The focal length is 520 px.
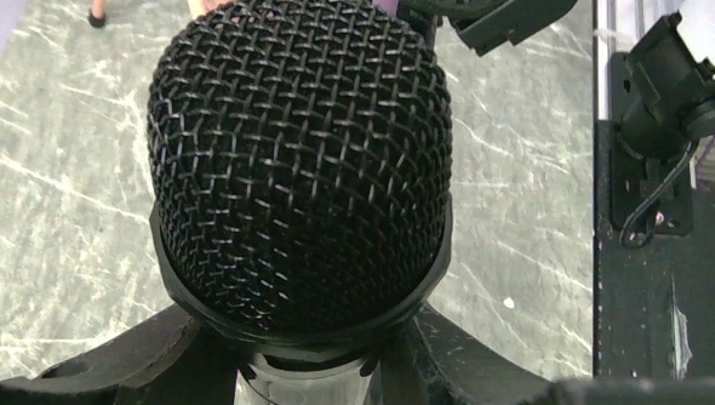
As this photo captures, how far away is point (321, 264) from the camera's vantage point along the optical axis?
2.81 inches

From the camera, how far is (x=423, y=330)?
97mm

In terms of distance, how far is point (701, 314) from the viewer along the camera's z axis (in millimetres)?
458

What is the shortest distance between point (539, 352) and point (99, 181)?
0.48 m

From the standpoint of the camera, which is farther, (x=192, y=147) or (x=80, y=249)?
(x=80, y=249)

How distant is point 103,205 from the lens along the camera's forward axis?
1.794 feet

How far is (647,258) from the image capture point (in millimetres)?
482

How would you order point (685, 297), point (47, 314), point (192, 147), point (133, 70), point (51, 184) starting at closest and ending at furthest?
1. point (192, 147)
2. point (685, 297)
3. point (47, 314)
4. point (51, 184)
5. point (133, 70)

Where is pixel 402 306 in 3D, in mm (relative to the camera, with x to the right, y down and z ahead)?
(7, 17, 85)

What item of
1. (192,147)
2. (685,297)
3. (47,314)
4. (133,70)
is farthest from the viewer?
(133,70)

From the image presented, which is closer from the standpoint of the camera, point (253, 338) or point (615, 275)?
point (253, 338)

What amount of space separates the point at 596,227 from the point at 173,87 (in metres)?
0.50

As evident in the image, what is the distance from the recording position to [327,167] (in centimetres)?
6.5

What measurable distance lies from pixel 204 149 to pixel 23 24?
29.71 inches

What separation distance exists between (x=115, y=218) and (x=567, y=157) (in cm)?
46.9

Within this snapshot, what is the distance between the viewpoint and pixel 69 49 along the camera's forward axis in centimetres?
63.6

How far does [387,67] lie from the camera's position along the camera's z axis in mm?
73

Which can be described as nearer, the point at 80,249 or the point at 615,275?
the point at 615,275

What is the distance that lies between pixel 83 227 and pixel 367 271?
0.55m

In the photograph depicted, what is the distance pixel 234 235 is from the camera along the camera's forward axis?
0.222 feet

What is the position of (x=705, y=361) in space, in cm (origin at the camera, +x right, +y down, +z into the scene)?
(29.2, 13.4, 44.3)

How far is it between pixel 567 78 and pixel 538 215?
0.16 m

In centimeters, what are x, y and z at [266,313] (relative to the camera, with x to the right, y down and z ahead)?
(-1.4, 1.6, 7.6)
